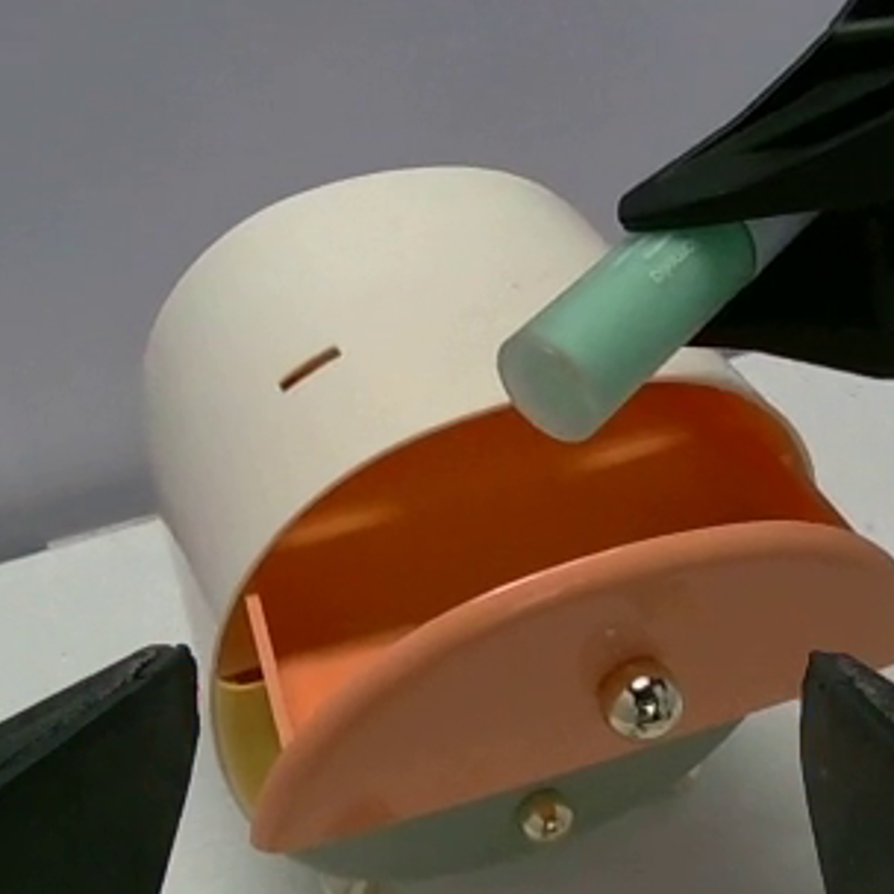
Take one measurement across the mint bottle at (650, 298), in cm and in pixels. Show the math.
Physical size: about 3.0 cm
Opposite edges: (607, 252), (690, 340)
Size in the image = sqrt((690 - 607)^2 + (340 - 252)^2) = 121 px
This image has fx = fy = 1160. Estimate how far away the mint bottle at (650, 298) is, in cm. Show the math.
Distance from the camera = focal length * physical size / size in the image = 1160 * 3.0 / 121 = 28.8 cm
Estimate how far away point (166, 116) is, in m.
0.559
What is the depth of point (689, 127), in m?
0.697
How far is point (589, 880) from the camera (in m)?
0.507
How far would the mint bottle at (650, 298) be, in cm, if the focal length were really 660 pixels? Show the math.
Distance from the camera = focal length * physical size / size in the image = 660 * 3.0 / 121 = 16.4 cm
